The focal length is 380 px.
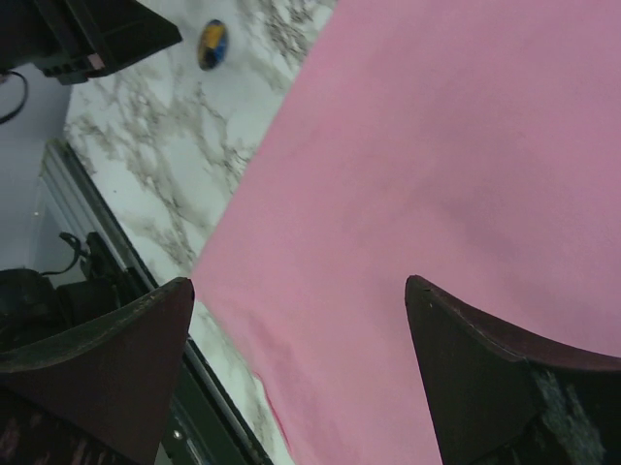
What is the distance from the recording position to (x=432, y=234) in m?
0.235

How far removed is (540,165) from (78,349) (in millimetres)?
213

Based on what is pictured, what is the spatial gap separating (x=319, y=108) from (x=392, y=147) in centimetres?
6.6

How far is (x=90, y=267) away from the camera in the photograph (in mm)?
515

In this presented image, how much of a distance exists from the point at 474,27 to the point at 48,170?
644 mm

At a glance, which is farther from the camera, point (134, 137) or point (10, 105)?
point (10, 105)

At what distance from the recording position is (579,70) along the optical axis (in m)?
0.182

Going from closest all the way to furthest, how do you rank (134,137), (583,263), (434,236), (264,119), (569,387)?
(569,387) < (583,263) < (434,236) < (264,119) < (134,137)

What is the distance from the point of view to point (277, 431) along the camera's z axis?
0.341 m

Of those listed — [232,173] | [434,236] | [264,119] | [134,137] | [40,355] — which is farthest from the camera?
[134,137]

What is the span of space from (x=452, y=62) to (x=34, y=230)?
0.731 meters

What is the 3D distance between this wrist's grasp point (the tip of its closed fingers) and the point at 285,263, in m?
0.164

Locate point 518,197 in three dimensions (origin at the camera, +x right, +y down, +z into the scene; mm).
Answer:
(111, -20, 204)

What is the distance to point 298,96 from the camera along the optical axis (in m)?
0.286

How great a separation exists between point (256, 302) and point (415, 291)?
0.226 metres

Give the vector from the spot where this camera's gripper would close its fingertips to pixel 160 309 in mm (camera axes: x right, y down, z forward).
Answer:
(-40, 3, -34)

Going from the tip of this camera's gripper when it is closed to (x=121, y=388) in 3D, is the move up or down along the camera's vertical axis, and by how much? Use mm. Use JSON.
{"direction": "down", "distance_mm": 18}

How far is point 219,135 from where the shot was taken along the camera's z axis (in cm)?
34.5

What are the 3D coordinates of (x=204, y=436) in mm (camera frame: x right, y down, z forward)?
(-118, 219, 409)

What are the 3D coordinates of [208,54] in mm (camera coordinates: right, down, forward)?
(-94, -161, 337)

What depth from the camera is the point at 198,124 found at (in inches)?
14.25

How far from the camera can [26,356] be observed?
0.243ft

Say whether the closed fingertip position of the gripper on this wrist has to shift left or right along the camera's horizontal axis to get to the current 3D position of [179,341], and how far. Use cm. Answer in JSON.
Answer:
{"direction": "left", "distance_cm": 4.0}

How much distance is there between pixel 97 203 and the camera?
1.675 feet

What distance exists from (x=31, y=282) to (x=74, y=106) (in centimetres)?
26.1

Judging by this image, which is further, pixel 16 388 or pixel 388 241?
pixel 388 241
